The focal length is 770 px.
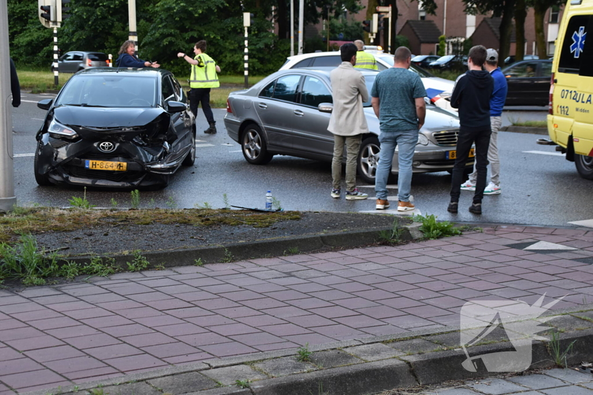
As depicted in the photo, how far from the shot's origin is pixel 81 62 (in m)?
48.7

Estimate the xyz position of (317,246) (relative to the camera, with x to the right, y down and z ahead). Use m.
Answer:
(0.18, 0.44, 6.90)

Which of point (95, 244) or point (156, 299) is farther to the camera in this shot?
point (95, 244)

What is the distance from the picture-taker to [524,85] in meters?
24.3

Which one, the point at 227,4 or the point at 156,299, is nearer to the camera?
the point at 156,299

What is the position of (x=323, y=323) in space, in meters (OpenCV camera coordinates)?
(0.17, 0.80, 4.84)

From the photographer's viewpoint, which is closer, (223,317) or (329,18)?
(223,317)

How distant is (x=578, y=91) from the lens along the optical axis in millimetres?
10852

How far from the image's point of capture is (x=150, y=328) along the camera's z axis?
15.4 ft

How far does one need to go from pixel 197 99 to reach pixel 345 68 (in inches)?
293

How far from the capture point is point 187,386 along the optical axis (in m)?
3.71

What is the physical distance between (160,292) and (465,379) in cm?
228

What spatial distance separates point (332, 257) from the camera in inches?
261

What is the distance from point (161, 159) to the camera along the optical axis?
10133 mm

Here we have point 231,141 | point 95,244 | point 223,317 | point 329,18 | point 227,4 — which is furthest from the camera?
point 329,18

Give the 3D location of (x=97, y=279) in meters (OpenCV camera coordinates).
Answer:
(-1.50, 0.61, 5.77)

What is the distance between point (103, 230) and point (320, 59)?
12373mm

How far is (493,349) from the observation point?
14.4 ft

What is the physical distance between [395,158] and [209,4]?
38072 mm

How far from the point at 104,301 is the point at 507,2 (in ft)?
120

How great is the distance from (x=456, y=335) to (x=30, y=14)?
198ft

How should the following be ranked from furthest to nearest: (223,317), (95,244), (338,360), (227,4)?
(227,4) → (95,244) → (223,317) → (338,360)

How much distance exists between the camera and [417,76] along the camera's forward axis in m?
8.60
